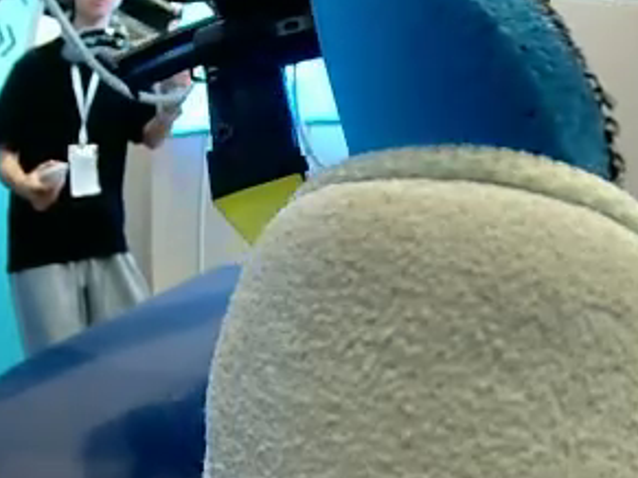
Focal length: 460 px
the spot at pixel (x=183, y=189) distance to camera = 79.2 inches
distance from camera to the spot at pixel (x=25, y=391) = 11.4 inches
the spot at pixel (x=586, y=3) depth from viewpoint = 58.6 inches
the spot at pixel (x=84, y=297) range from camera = 43.4 inches
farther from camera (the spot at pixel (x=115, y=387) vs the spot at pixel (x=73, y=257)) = the spot at pixel (x=73, y=257)
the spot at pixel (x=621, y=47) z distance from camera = 55.0 inches
